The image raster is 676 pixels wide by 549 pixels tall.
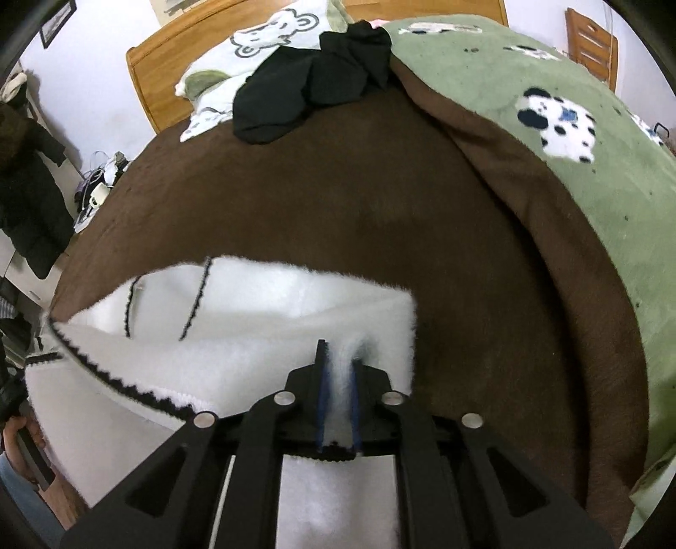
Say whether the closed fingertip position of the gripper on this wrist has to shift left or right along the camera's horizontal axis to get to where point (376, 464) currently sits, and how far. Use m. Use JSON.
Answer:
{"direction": "right", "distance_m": 0.022}

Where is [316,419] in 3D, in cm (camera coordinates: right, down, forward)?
(-0.6, 3.9, 6.7)

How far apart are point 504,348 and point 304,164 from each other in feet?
1.078

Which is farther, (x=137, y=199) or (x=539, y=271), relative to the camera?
(x=137, y=199)

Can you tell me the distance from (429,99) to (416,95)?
47 mm

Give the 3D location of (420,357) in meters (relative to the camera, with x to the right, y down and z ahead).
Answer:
(0.059, 0.054, 0.173)

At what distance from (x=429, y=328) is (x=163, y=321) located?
24.6 cm

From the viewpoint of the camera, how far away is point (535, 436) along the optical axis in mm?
118

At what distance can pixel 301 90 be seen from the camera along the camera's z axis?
0.381 m

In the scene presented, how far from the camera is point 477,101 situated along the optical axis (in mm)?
219

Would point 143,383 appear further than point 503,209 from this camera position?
No

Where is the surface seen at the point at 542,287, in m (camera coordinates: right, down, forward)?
(0.175, 0.005, 0.172)

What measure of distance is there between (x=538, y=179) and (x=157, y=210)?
0.555 metres

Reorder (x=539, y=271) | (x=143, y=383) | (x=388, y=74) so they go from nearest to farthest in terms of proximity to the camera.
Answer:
(x=143, y=383) < (x=539, y=271) < (x=388, y=74)

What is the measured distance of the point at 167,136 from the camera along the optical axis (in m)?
0.675

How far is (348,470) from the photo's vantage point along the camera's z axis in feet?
0.419

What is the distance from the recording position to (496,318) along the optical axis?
0.567 ft

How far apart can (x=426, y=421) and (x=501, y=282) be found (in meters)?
0.173

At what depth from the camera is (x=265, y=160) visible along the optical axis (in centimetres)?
37.6

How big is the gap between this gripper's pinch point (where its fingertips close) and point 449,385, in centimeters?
8.8

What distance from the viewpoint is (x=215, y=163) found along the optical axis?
0.427 meters

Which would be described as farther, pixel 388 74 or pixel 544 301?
pixel 388 74

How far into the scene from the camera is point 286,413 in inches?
2.62

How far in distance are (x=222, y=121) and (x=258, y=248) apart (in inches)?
22.08

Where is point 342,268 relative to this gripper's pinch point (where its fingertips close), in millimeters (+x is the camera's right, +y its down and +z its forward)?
(3, -48, 99)

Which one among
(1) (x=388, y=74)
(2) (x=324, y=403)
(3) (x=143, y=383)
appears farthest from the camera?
(1) (x=388, y=74)

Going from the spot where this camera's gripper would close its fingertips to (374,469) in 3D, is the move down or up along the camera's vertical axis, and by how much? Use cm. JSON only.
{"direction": "down", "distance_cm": 7.6}
